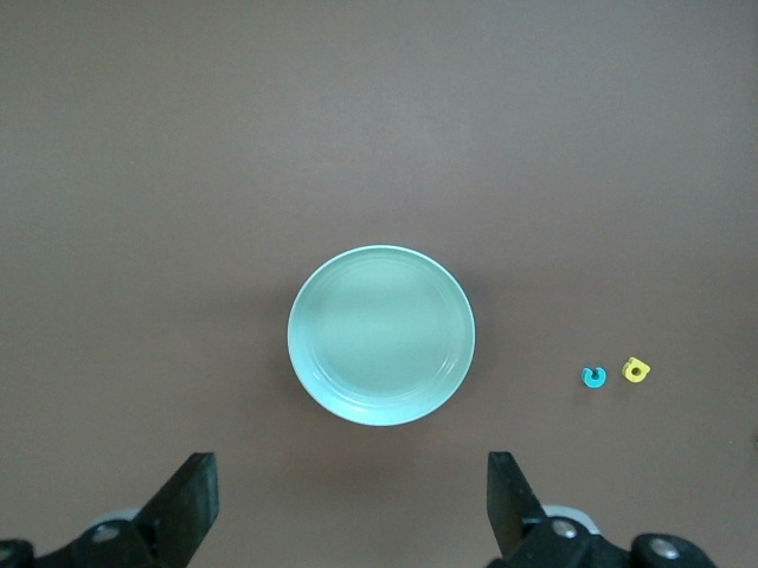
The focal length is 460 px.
Tool tip moves 70 centimetres along its heading. Still short of the green plate at x=380, y=331 afterwards? Write 1 for yes and 0 for no. -> 0
how far is the green plate at x=380, y=331 off the gripper centerline, left or right? Tell me briefly. -> Something like 0.8 centimetres to the right.
